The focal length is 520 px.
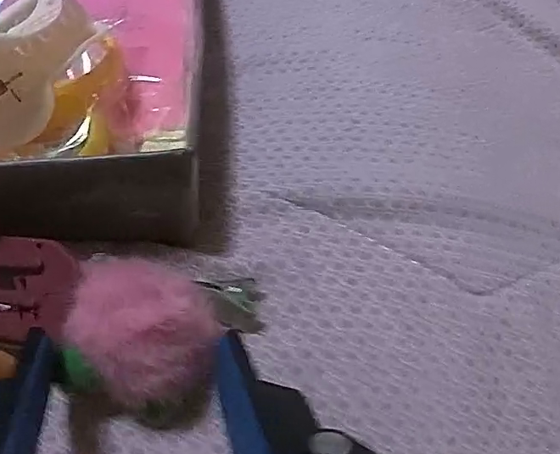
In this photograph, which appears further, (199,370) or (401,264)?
(401,264)

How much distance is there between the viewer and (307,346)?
141 mm

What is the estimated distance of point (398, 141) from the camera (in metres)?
0.185

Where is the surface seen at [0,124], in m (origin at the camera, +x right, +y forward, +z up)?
(-0.088, 0.146, 0.034)

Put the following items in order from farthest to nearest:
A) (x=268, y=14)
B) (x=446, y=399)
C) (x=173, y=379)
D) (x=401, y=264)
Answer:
(x=268, y=14)
(x=401, y=264)
(x=446, y=399)
(x=173, y=379)

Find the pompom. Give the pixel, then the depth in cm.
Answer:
(143, 338), 11.1 cm

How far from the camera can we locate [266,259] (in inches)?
6.07

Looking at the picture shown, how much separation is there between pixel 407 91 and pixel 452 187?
0.047m

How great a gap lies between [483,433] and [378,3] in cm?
19.3

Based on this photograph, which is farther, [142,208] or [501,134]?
[501,134]

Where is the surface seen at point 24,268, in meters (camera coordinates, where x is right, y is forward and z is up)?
(-0.066, 0.123, -0.011)

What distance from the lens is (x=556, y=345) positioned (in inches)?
5.91

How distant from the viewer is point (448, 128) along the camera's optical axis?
0.193 metres

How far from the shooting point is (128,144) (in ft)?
0.561

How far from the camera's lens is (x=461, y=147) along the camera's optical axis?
7.40 inches

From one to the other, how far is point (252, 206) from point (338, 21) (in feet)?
0.360

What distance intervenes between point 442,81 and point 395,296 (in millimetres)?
104

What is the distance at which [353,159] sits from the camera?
0.178m
